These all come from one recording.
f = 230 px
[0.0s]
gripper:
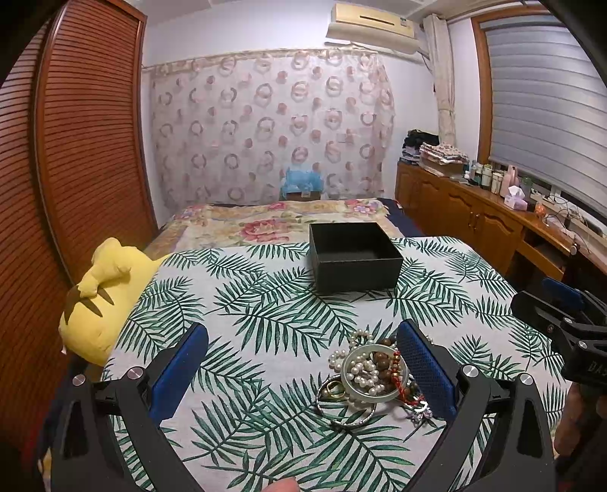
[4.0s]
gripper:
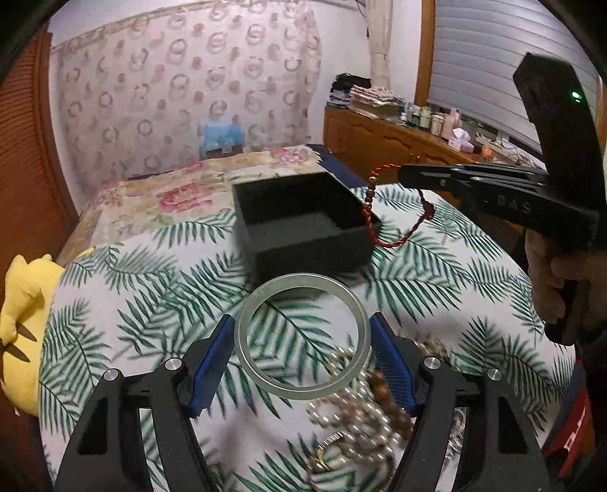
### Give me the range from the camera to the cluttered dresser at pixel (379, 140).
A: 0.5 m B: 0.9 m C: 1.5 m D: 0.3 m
C

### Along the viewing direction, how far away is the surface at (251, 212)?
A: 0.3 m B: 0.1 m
A

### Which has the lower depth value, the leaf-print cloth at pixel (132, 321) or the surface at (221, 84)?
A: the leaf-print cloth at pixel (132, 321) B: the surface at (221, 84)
A

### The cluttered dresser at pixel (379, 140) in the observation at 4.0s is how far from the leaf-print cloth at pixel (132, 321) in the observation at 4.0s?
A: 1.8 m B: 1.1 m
A

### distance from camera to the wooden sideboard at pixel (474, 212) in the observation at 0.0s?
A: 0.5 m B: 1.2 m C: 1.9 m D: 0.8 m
B

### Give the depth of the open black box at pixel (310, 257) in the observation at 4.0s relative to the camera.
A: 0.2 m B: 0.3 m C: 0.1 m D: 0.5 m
A

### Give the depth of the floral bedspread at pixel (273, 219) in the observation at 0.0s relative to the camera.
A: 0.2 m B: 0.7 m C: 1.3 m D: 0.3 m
C

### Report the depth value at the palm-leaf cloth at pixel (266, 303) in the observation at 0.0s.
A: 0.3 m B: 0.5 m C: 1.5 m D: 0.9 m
A

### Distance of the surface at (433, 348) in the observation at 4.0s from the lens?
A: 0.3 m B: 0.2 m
B

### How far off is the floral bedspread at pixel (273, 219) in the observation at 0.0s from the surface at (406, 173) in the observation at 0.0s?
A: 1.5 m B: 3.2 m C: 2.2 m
A

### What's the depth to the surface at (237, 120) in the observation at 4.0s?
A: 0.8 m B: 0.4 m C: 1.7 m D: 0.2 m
C

